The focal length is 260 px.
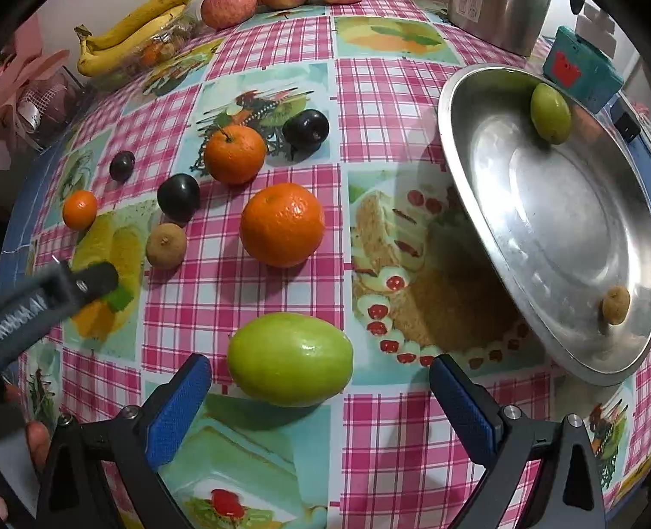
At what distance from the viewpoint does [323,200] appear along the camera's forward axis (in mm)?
142

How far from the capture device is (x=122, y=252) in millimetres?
151

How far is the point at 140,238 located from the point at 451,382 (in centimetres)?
20.1

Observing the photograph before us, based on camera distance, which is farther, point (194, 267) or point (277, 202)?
point (194, 267)

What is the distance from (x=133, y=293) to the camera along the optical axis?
14.1 cm

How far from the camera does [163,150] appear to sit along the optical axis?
17.2 centimetres

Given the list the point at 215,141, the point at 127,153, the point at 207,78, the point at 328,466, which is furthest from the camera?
the point at 207,78

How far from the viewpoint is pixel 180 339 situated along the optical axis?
0.129m

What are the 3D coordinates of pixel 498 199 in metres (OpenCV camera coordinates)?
(0.104, -0.041, 0.130)

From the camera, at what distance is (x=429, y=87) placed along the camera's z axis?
161 millimetres

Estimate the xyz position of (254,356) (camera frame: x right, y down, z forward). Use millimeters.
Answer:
(-26, 33, 89)

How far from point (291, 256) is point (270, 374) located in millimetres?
50

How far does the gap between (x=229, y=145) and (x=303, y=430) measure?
0.152 metres

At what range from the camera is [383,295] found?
0.125 metres

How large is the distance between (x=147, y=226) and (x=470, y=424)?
0.690 feet

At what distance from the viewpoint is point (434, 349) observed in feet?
0.378

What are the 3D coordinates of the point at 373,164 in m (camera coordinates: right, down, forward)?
(0.028, -0.059, 0.145)

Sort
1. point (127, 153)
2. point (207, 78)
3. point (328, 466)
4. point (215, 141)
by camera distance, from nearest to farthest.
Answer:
point (328, 466) < point (215, 141) < point (127, 153) < point (207, 78)

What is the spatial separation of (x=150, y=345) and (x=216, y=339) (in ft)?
0.162

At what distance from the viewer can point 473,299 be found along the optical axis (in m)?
0.119

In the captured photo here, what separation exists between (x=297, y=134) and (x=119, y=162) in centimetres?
15.5

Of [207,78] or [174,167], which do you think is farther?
[207,78]

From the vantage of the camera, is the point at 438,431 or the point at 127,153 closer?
the point at 438,431
